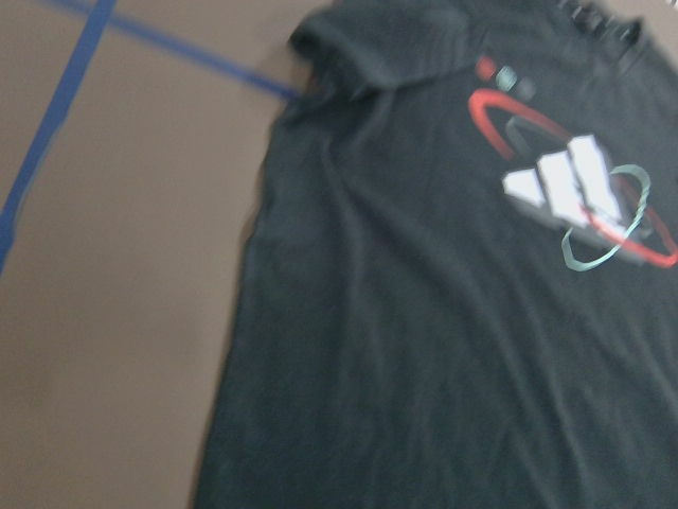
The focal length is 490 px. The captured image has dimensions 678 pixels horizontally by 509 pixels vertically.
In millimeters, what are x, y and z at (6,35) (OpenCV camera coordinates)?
(-187, -125, 275)

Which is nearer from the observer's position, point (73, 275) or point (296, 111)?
point (73, 275)

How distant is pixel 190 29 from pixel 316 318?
0.21 meters

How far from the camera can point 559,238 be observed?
1.382 ft

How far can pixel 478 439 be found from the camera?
0.33 meters

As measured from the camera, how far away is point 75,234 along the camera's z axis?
26.3 cm

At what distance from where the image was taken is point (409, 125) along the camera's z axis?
381 millimetres

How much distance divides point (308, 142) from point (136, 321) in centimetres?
16.1

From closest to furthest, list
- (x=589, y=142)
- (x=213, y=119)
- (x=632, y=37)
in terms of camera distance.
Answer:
(x=213, y=119) < (x=589, y=142) < (x=632, y=37)

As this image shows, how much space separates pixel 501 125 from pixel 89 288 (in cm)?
34.6

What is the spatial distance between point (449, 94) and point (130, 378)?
1.052 feet

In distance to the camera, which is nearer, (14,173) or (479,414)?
(14,173)

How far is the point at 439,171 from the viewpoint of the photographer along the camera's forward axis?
0.38m

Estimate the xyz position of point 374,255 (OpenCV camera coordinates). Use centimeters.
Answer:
(2.3, -0.2, 33.0)

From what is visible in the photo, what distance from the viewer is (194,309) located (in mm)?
277

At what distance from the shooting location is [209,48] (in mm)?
330

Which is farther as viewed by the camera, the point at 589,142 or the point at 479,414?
the point at 589,142

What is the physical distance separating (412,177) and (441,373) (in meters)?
0.14

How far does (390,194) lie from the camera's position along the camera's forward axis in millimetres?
352

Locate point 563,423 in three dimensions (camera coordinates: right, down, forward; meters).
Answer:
(0.165, 0.123, 0.364)

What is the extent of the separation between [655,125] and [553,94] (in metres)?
0.17

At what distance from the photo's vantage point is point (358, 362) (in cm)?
30.2

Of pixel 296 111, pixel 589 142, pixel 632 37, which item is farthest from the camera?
pixel 632 37
